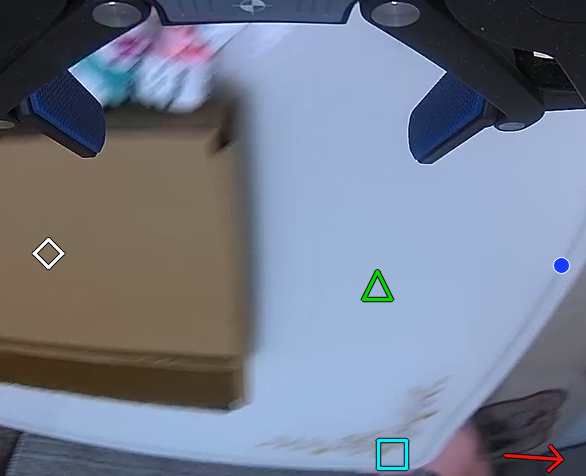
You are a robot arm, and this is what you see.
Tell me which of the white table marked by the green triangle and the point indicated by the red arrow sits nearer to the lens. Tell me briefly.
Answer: It looks like the white table marked by the green triangle is nearer.
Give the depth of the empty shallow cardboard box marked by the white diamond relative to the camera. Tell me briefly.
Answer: It's roughly 30.8 centimetres from the lens.
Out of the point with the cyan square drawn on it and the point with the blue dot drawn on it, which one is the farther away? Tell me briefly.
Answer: The point with the cyan square drawn on it.
